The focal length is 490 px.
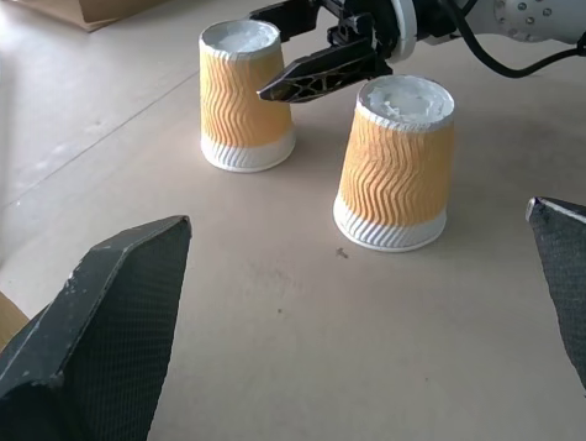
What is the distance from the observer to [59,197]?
331 mm

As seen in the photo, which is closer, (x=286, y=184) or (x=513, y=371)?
(x=513, y=371)

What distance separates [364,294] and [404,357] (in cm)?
4.2

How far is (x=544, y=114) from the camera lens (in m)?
0.387

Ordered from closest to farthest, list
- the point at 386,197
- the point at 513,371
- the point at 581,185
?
the point at 513,371 → the point at 386,197 → the point at 581,185

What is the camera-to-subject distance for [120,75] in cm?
45.3

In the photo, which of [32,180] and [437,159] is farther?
[32,180]

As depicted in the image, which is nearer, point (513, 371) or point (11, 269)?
point (513, 371)

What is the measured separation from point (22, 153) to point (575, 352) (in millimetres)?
388

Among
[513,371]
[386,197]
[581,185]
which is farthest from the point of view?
[581,185]

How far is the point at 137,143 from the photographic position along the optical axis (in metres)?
0.375

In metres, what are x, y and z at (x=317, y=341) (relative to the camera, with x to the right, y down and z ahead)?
(0.013, 0.060, 0.245)

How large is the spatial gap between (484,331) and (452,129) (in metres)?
0.107

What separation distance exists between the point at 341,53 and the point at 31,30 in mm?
409

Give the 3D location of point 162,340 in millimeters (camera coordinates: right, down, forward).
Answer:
(-22, 21, 86)

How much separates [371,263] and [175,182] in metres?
0.149

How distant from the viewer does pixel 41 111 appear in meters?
0.412

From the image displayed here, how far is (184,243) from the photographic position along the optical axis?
9.8 cm

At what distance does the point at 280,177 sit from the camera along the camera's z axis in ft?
1.114

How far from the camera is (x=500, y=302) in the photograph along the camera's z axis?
0.259 metres

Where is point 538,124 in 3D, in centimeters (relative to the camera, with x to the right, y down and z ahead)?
(19.7, -7.7, 37.7)

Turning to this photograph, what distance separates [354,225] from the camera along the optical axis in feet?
0.945
